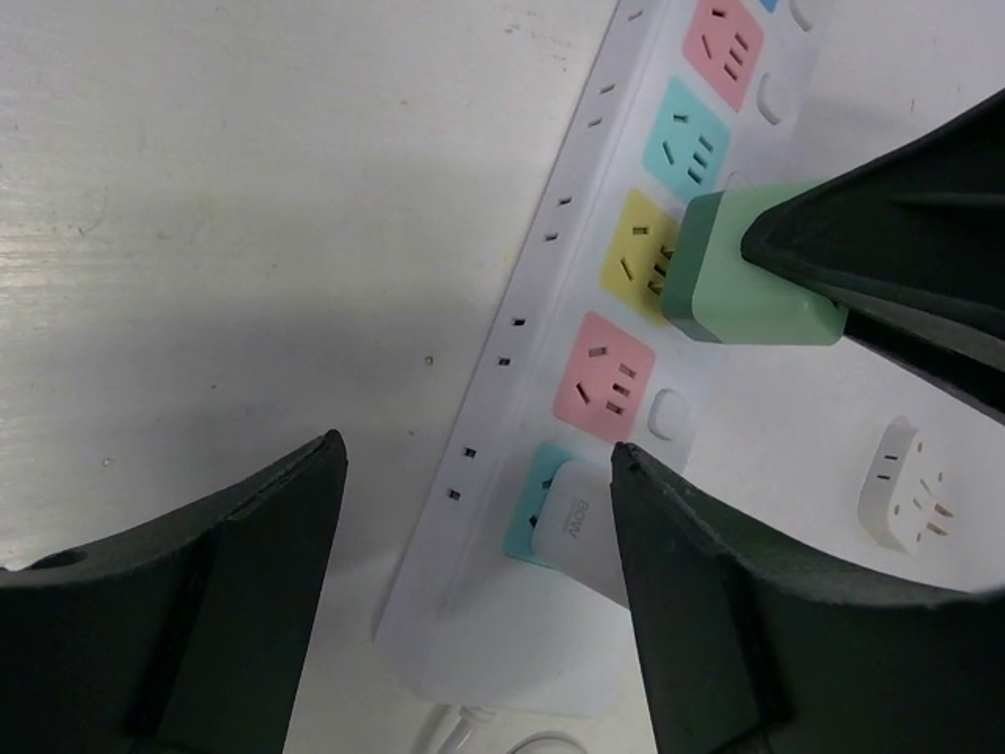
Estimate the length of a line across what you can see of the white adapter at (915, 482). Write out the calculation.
Real size ~ 6.9 cm
Edge pixels: (891, 549), (932, 437)
Apparent size = sqrt((932 - 891)**2 + (549 - 437)**2) = 119 px
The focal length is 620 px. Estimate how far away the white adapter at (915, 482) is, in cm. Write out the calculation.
Distance = focal length * real size / apparent size = 620 * 6.9 / 119 = 35.9 cm
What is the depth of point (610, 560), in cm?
15.5
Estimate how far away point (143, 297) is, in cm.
14.6
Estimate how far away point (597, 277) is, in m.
0.184
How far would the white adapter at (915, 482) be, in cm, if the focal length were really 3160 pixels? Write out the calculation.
Distance = focal length * real size / apparent size = 3160 * 6.9 / 119 = 183.2 cm
